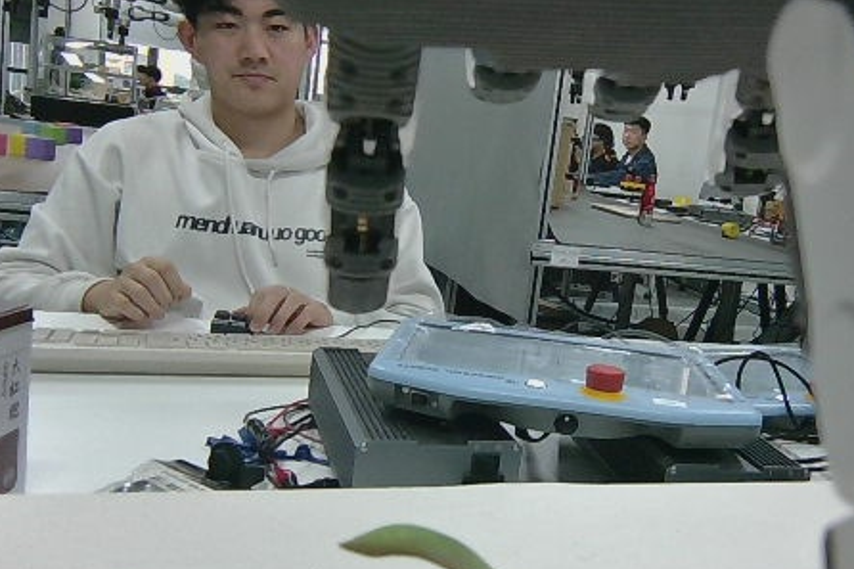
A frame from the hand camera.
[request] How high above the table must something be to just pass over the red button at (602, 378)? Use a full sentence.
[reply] Measured up from the table, the highest point of the red button at (602, 378) is at 3.2 cm.
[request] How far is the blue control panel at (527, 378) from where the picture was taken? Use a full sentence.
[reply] The blue control panel at (527, 378) has a depth from the camera of 67.5 cm.
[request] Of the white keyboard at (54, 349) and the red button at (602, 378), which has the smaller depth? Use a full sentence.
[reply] Comparing the white keyboard at (54, 349) and the red button at (602, 378), the smaller distance from the camera belongs to the red button.
